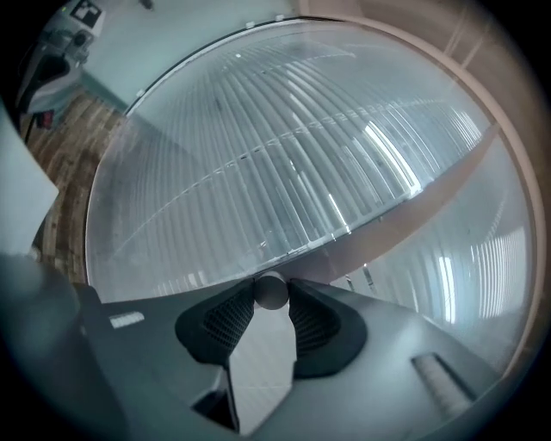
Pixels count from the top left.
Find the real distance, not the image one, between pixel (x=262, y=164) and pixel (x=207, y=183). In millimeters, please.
approx. 84 mm
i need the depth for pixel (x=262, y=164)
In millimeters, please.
approx. 158 mm
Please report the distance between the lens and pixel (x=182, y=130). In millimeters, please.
approx. 227 mm
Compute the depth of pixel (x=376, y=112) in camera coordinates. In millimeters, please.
approx. 140 mm
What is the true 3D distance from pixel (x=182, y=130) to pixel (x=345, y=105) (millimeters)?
approx. 334 mm
